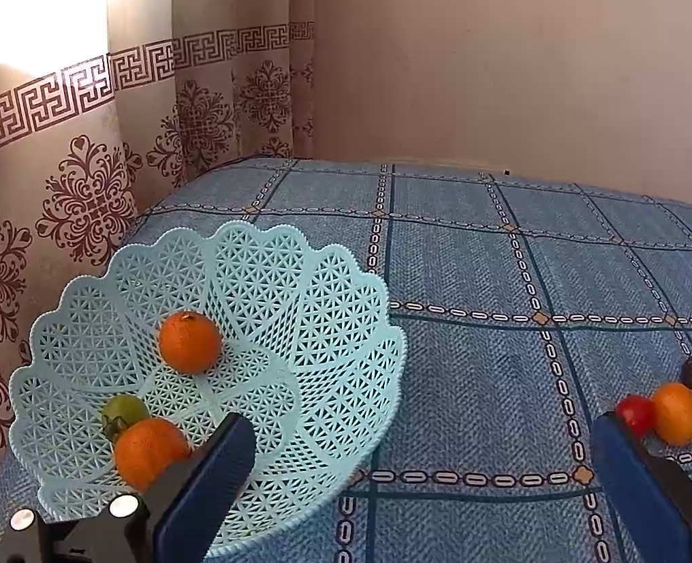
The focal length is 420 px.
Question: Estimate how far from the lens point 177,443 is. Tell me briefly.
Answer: Looking through the camera, point 177,443 is about 17.9 centimeters away.

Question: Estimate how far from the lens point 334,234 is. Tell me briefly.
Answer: Looking through the camera, point 334,234 is about 36.7 centimeters away.

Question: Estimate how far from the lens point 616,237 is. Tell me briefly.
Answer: Looking through the camera, point 616,237 is about 38.8 centimeters away.

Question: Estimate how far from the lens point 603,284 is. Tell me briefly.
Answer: Looking through the camera, point 603,284 is about 31.5 centimeters away.

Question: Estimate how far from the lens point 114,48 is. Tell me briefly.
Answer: Looking through the camera, point 114,48 is about 38.7 centimeters away.

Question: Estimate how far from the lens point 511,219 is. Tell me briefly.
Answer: Looking through the camera, point 511,219 is about 40.7 centimeters away.

